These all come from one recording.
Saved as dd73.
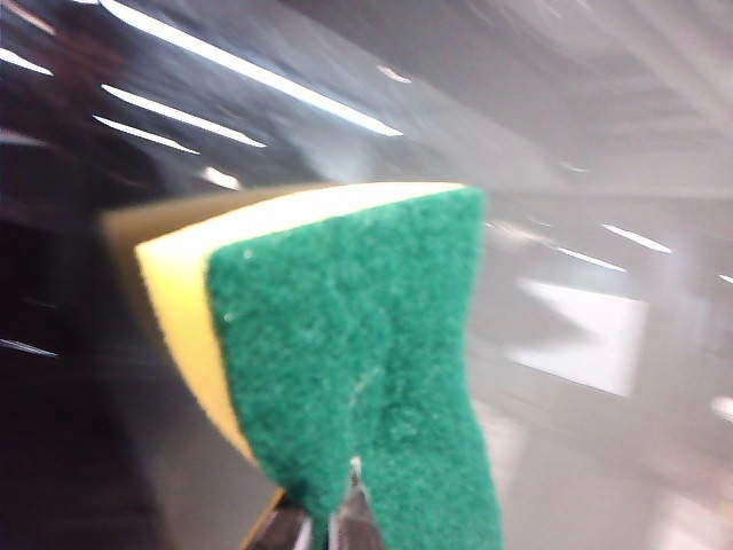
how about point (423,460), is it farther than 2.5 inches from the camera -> yes
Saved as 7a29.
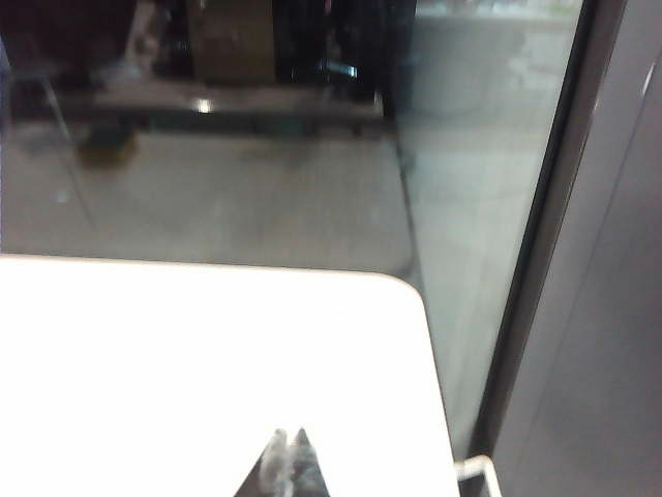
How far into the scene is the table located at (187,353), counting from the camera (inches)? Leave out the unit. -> 15.2
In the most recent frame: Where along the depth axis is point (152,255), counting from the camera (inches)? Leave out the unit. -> 19.4
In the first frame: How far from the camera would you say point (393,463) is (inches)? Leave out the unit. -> 4.0
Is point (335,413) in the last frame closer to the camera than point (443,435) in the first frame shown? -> no
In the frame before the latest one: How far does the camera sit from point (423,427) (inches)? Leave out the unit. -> 4.1
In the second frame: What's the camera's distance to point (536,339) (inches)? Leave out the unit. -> 18.6
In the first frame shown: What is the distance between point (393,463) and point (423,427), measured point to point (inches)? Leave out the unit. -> 0.4
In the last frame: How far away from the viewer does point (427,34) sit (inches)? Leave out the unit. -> 14.9
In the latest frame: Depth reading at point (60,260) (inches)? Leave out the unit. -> 19.6
